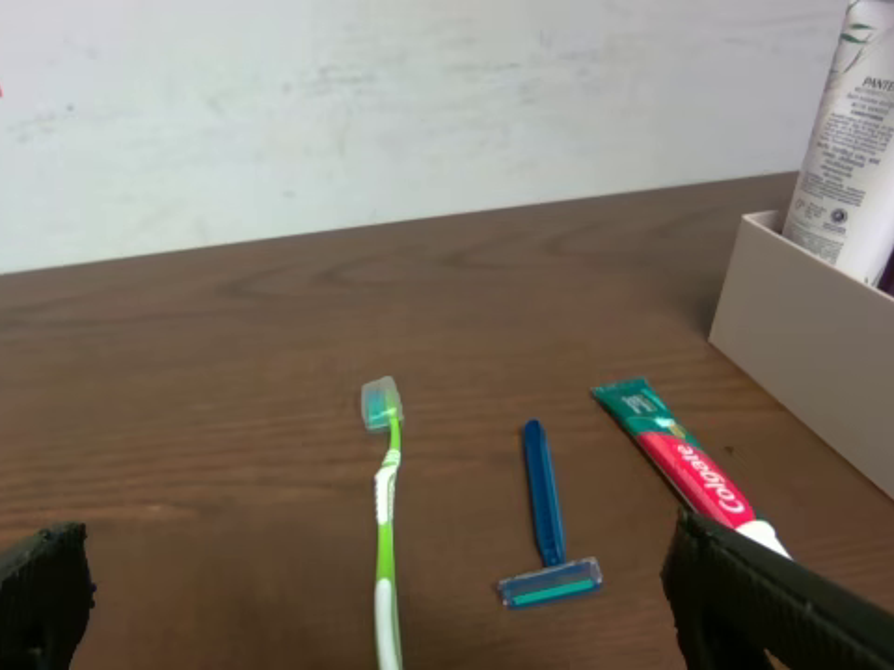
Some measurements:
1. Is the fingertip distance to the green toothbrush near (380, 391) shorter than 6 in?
Nope
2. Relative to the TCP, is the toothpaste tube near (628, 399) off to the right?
Yep
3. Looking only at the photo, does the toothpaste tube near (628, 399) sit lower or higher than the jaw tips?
Higher
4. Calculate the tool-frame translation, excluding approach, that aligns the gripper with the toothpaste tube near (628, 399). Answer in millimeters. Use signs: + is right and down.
[153, 115]
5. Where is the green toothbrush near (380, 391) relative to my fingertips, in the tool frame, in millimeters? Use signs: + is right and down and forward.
[10, 124, 251]
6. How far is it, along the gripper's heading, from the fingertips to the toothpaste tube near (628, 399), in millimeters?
229
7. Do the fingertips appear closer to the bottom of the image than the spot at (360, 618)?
Nope
